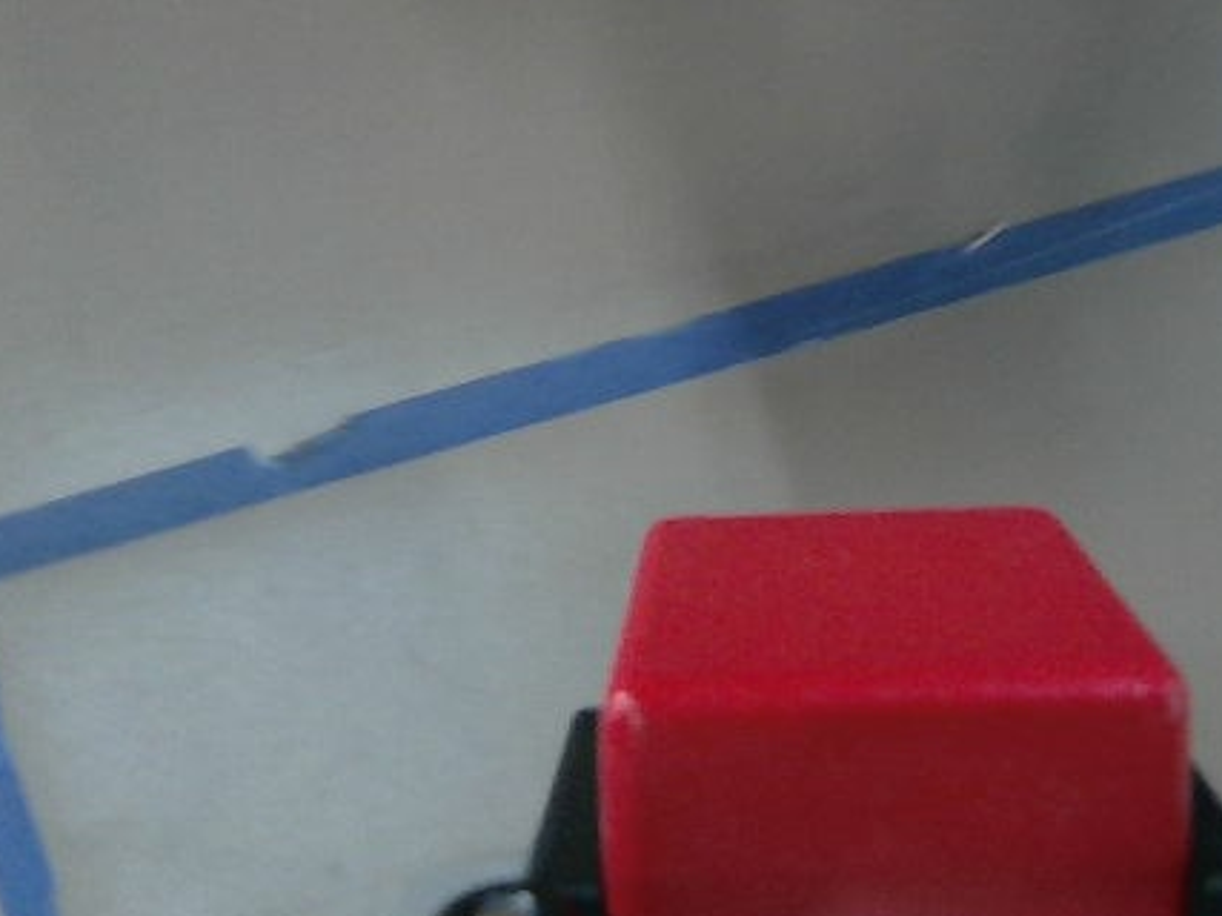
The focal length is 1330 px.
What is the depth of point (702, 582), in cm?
13.7
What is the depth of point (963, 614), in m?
0.129
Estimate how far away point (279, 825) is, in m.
0.223
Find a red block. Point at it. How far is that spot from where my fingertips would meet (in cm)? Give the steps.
Where the fingertips would meet: pixel (862, 774), depth ≈ 16.0 cm
Red block: pixel (894, 739), depth ≈ 11.5 cm
Forward = object depth - fingertip depth = 11.5 - 16.0 = -4.5 cm
Right of the fingertips ≈ -0.1 cm
Down from the fingertips ≈ -1.9 cm
Straight-line distance = sqrt(forward^2 + right^2 + down^2) = sqrt((-4.5)^2 + (-0.1)^2 + (-1.9)^2) = 4.9 cm
